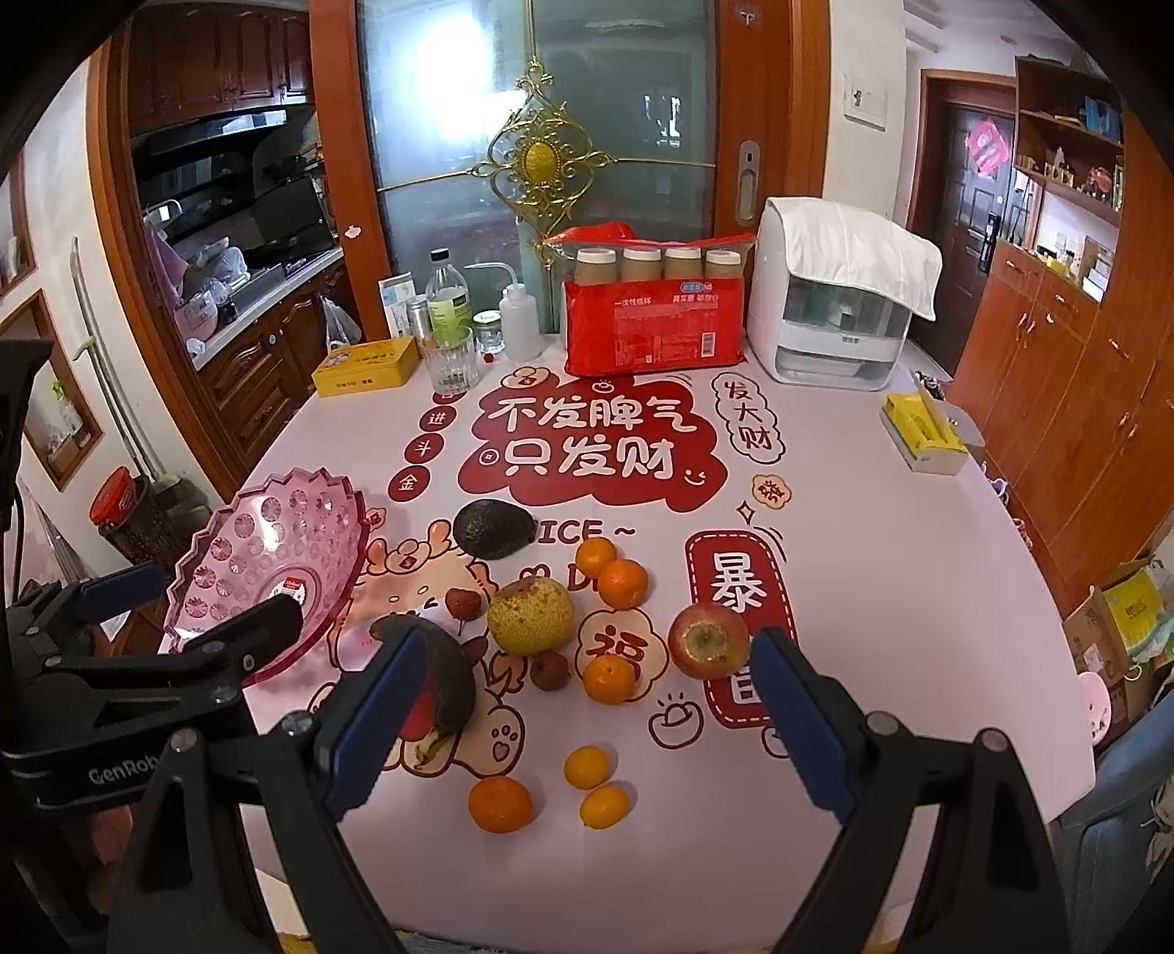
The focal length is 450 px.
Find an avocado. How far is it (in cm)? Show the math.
Position in the image: (493, 529)
Edge pixels: (459, 546), (526, 510)
Apparent size = √((526 - 459)² + (546 - 510)²) = 76 px
Actual size ≈ 7.5 cm
Distance = focal length · actual size / apparent size = 450 · 7.5 / 76 = 44.4 cm
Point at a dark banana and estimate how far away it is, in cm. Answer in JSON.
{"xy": [447, 674], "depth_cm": 32.9}
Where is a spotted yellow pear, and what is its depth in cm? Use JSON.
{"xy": [529, 615], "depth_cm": 33.6}
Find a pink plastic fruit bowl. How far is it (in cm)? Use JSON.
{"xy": [243, 565], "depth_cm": 41.1}
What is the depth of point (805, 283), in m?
0.522
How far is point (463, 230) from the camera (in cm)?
68.1
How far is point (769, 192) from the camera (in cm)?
57.8
